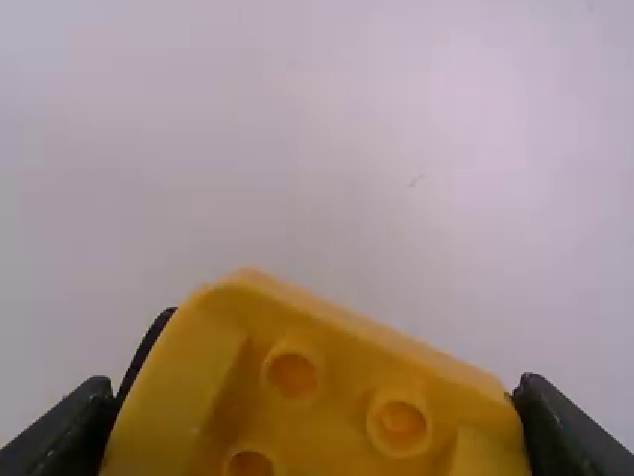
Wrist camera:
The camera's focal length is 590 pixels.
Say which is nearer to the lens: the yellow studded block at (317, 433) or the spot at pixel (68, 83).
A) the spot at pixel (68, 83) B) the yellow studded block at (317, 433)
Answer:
B)
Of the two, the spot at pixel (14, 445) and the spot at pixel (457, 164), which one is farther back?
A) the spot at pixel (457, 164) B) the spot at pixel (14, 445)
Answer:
A)
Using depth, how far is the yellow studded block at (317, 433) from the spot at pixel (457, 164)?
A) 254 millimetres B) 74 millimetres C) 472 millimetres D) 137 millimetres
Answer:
D)
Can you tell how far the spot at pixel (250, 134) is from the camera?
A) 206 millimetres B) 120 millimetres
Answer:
A)
